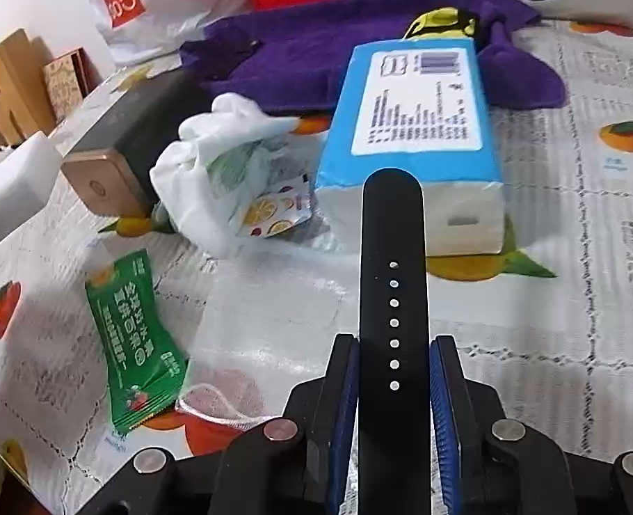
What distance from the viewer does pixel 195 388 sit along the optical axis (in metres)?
0.211

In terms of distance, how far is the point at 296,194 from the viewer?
28.4cm

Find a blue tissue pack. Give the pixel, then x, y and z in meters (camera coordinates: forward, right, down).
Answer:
(421, 128), at (0.206, 0.052, -0.066)

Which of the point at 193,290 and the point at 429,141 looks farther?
the point at 193,290

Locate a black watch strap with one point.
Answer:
[393, 323]

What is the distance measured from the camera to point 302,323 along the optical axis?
8.64 inches

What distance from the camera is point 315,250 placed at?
0.250 meters

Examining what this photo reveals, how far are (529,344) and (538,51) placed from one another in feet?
1.045

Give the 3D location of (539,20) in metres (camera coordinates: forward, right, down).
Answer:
(0.391, 0.248, -0.277)

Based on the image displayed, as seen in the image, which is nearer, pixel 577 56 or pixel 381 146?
pixel 381 146

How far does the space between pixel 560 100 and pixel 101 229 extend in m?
0.390

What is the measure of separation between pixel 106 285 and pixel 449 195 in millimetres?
227

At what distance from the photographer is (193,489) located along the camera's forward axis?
7.2 centimetres

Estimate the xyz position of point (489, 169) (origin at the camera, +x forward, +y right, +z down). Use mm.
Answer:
(180, 78, -40)

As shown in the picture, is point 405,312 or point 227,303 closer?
point 405,312

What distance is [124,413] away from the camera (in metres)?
0.212

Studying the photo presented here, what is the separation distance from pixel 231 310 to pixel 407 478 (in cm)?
16.0

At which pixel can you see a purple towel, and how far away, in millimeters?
(305, 44), 453 millimeters

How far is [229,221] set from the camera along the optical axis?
9.75 inches

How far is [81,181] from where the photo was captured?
31.5 cm

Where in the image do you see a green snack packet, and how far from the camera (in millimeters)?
(135, 337), 238 millimeters
